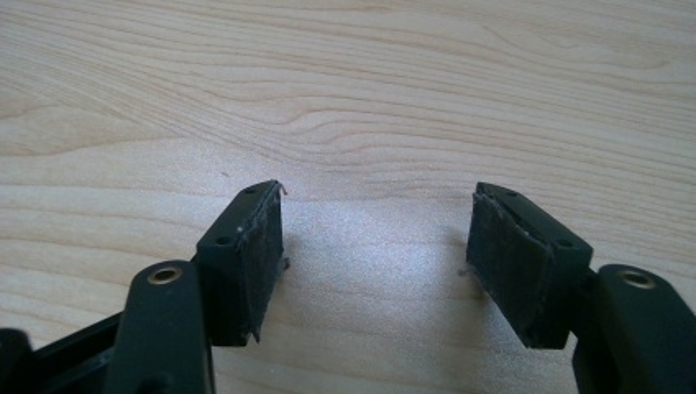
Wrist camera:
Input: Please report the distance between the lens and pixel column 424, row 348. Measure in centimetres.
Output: About 9.5cm
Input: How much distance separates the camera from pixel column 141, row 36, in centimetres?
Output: About 15.5cm
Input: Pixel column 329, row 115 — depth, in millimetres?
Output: About 133mm
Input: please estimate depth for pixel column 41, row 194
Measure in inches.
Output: About 4.6in
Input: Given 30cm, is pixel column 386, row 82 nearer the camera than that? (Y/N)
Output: Y
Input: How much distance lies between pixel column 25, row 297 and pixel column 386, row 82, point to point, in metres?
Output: About 0.136m
